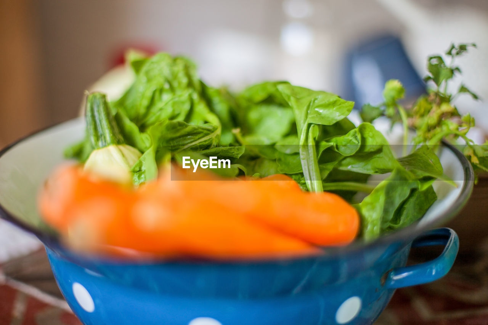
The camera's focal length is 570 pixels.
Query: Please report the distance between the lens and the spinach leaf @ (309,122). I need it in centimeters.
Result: 36.6
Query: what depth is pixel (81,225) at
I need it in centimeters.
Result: 24.9
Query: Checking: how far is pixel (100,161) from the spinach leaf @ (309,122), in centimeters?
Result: 14.0
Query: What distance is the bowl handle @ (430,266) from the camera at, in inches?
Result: 13.1
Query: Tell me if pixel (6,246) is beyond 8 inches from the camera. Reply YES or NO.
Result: YES
